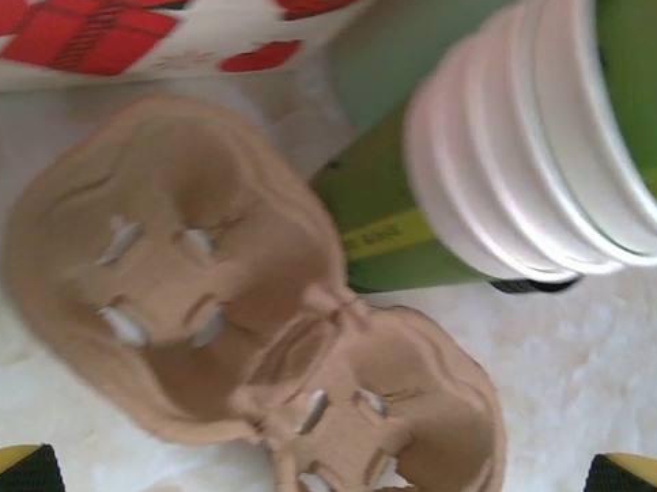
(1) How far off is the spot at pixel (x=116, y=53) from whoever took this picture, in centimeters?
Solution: 19.6 cm
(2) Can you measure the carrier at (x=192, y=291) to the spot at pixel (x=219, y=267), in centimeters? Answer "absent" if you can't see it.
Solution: 1.6 cm
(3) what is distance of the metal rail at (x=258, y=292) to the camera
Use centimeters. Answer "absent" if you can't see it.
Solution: absent
